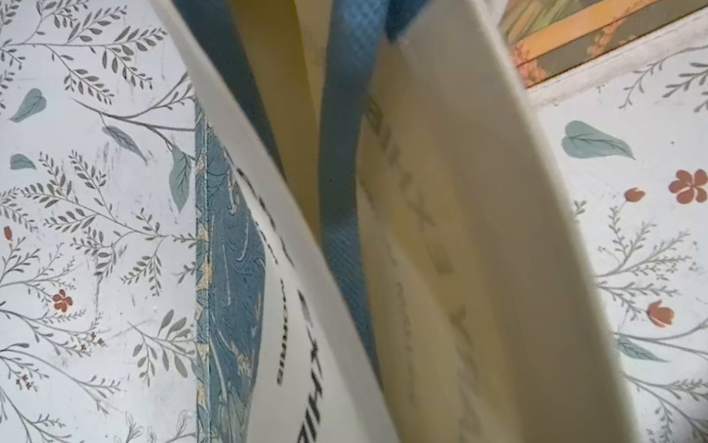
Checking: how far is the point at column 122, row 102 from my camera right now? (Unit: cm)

32.3 cm

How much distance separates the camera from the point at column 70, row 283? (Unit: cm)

31.9 cm

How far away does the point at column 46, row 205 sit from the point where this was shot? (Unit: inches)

12.6 in

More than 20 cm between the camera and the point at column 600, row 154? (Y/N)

Y

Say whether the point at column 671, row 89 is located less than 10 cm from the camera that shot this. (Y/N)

N

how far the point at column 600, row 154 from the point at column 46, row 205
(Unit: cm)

33.2 cm

